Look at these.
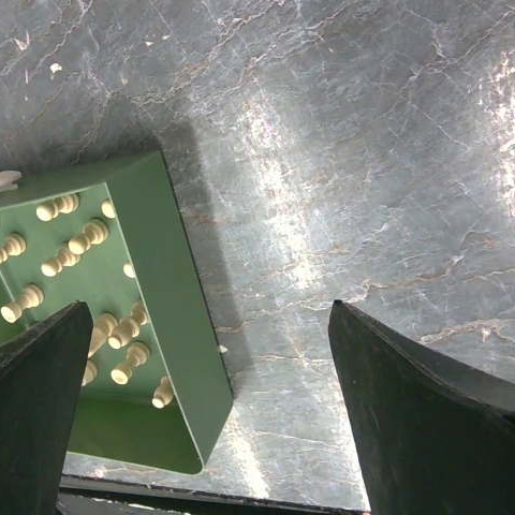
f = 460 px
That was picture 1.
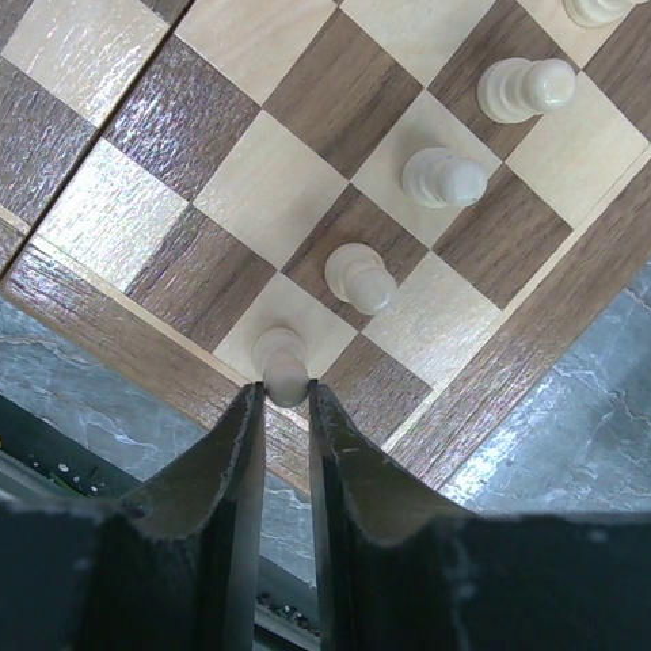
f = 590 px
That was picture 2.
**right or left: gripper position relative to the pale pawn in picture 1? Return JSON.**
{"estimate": "right"}

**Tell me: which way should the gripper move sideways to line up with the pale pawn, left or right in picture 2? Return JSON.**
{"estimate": "right"}

